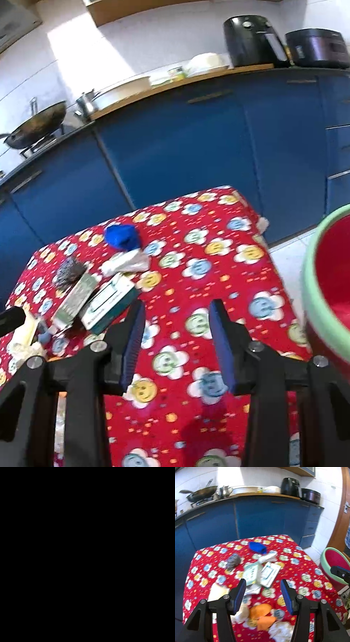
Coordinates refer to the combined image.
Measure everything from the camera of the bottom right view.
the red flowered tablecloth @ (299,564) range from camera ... 0.313 m
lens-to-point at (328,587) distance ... 0.219 m
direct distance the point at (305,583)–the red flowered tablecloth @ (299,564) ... 0.091 m
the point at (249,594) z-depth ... 0.221 m
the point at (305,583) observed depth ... 0.245 m
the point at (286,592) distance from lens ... 0.083 m
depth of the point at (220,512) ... 0.463 m
